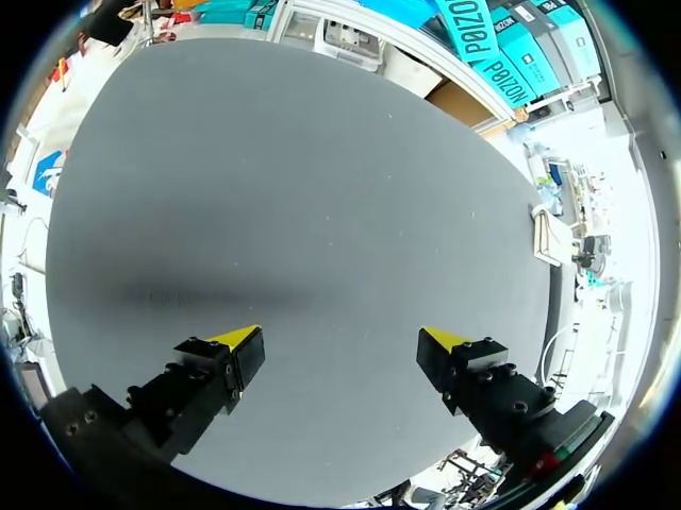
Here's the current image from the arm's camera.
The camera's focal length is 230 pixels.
- Taking depth into account, what's the distance between the surface at (472, 353) and the surface at (320, 239)? Answer in metres. Tell me briefly.
- roughly 0.161 meters
- Give me the direct distance from the surface at (435, 129) to the surface at (491, 207). Answer in metres. Tell me briefly.
- approx 0.179 meters
- Estimate depth: the surface at (258, 384). Answer in metres. Tell me briefly.
- Maybe 0.171 meters.
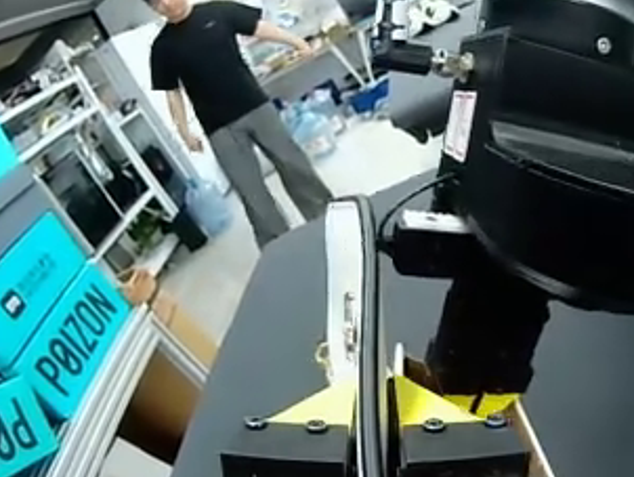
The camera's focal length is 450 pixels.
- Taking depth into account, what's the distance between the surface at (454, 64) and the surface at (185, 164)? Answer in metres. Tell me briefly.
- roughly 4.166 meters
- Give me the direct distance from the surface at (150, 253) to the surface at (328, 169). Answer in metres. Tell me briefly.
- approx 1.801 meters
- Estimate depth: the surface at (328, 169). Answer in metres. Tell me briefly.
- Maybe 3.561 meters.
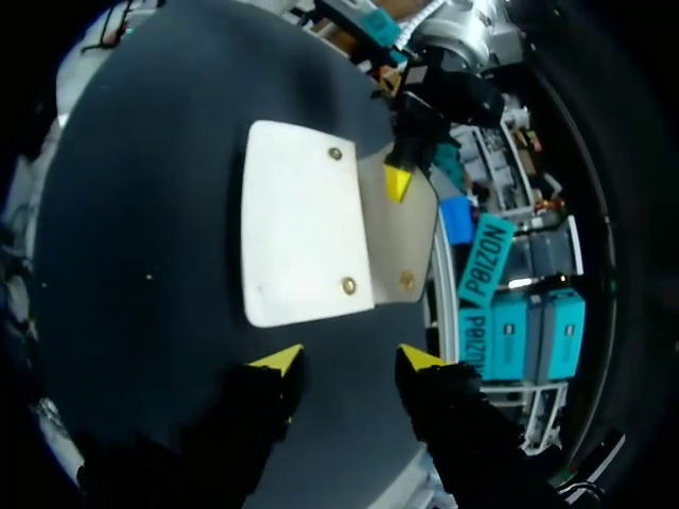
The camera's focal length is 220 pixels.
- Taking depth into account, what's the distance between the surface at (276, 265) and the surface at (523, 357)? Answer in metres. Tell me briefly.
- roughly 1.011 meters
- Give me the direct distance from the surface at (353, 228) to the surface at (490, 170). Answer in metres. Tell me briefly.
- approx 2.665 meters
- Estimate depth: the surface at (338, 126). Answer in metres. Tell me briefly.
- Maybe 0.381 meters.
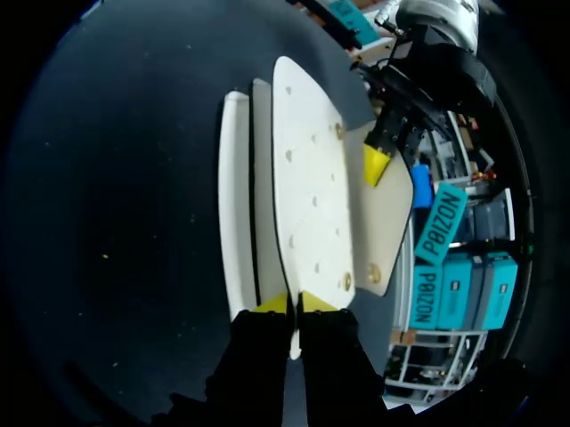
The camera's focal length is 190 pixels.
- Taking depth into account, what's the distance between the surface at (248, 261) and the surface at (410, 164)? Answer in metres. Tell me briefly.
- roughly 0.178 meters
- Give me the direct distance from the surface at (196, 282) to the surface at (409, 179). Answer in metres. Tell me briefly.
- approx 0.185 meters
- Estimate depth: the surface at (248, 261). Answer in metres. Tell me briefly.
- Maybe 0.137 meters.
